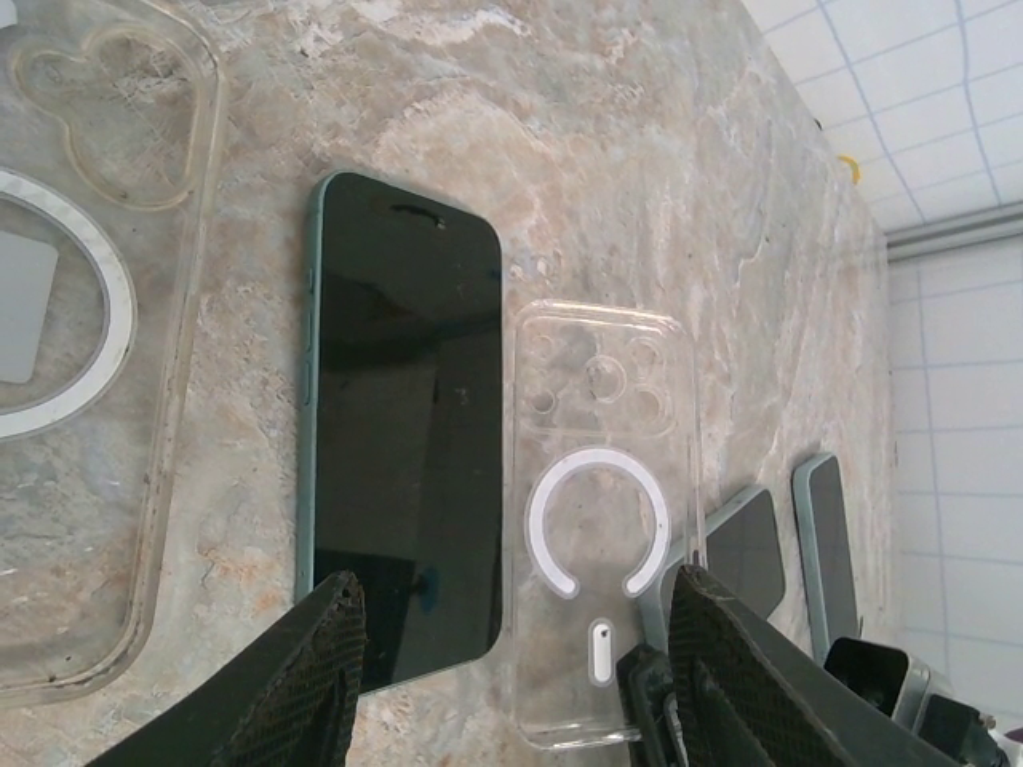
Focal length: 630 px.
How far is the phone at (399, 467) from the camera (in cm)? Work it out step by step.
Physical size ≈ 14.5 cm
Opposite edges: (398, 681), (402, 191)
Size in pixels = √((402 - 398)² + (681 - 191)²) = 490 px
Depth = focal length · physical size / size in pixels = 630 · 14.5 / 490 = 18.6 cm
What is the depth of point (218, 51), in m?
0.16
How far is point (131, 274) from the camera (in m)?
0.14
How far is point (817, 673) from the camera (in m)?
0.06
